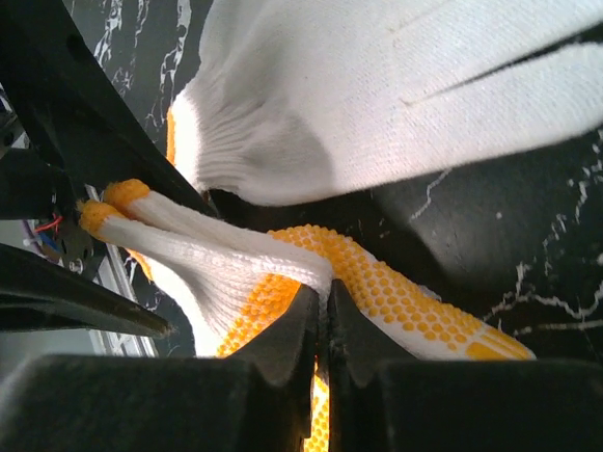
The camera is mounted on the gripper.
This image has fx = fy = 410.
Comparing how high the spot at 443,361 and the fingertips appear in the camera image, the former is lower.
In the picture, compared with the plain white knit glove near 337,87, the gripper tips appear lower.
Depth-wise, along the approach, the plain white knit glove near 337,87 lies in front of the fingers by 6.4 centimeters.
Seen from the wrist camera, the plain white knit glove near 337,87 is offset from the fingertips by 0.4 centimeters to the right.
